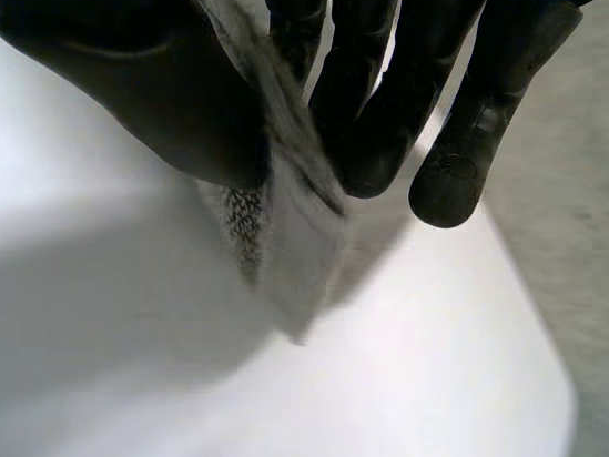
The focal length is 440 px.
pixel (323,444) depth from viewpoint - 30 centimetres
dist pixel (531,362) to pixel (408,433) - 29 centimetres
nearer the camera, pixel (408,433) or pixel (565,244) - pixel (408,433)
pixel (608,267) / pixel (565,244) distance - 6 centimetres
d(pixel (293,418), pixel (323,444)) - 3 centimetres
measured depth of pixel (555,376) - 59 centimetres
